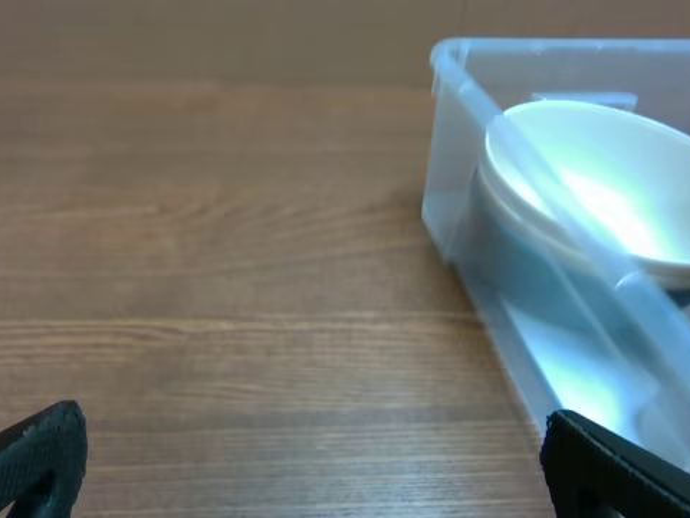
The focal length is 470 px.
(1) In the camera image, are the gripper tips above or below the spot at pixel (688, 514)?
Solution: above
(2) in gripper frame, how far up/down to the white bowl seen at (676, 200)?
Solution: 3.5 cm down
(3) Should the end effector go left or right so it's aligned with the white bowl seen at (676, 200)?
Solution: right
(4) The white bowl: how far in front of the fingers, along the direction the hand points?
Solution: 24.6 cm
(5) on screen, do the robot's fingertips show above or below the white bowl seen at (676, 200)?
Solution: below
